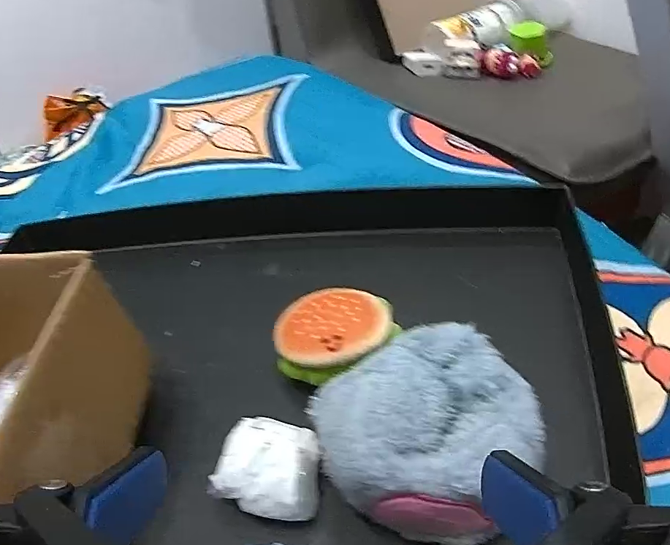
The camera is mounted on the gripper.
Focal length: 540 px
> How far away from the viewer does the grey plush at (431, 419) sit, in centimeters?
Around 18.0 centimeters.
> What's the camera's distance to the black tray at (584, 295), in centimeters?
I'd estimate 27.6 centimeters.
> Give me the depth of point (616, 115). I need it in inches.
The camera is 20.7 inches from point (616, 115).
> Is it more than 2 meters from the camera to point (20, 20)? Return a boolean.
False
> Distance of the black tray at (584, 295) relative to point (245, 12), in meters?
It comes to 1.546 meters.
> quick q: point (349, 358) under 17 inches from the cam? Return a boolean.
True
